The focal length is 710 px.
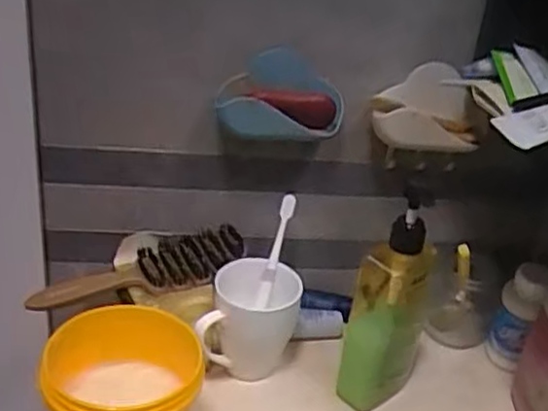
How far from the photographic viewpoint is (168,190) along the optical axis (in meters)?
0.73

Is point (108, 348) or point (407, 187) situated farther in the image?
point (407, 187)

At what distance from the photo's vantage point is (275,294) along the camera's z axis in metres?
0.71

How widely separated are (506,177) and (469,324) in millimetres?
174

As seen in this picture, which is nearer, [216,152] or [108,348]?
[108,348]

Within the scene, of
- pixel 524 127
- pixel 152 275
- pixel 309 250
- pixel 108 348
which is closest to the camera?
pixel 524 127

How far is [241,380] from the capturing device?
712mm

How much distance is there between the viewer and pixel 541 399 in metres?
0.67

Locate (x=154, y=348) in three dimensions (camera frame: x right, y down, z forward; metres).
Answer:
(-0.103, 0.123, 0.616)

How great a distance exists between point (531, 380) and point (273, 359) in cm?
25.3

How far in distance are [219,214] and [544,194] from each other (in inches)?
13.72

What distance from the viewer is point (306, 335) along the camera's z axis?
2.521ft

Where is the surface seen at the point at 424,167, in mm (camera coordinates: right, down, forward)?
(156, -39, 737)

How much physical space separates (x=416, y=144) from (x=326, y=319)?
0.701ft

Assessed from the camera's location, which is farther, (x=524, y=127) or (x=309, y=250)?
(x=309, y=250)

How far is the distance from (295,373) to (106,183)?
0.27 metres

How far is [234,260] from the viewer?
700 millimetres

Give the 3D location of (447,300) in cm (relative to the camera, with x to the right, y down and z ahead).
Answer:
(19.1, 10.5, 78.2)

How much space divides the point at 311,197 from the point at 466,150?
16.7 cm

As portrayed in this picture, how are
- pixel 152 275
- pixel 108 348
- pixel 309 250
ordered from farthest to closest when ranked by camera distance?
pixel 309 250 > pixel 152 275 > pixel 108 348

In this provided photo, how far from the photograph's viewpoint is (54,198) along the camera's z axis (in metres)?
0.73

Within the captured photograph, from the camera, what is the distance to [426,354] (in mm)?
760

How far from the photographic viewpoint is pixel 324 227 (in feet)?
2.53
